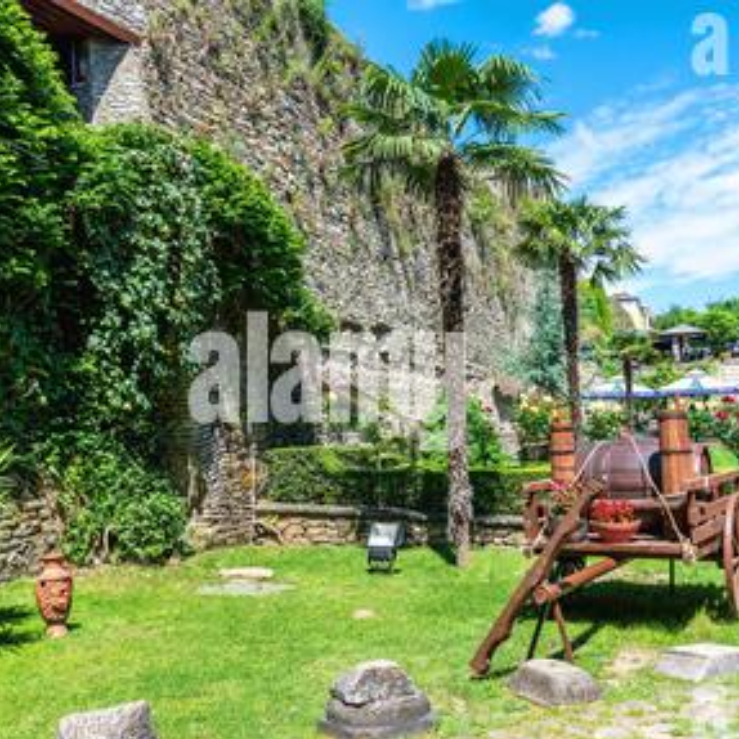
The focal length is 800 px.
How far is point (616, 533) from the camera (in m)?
6.148
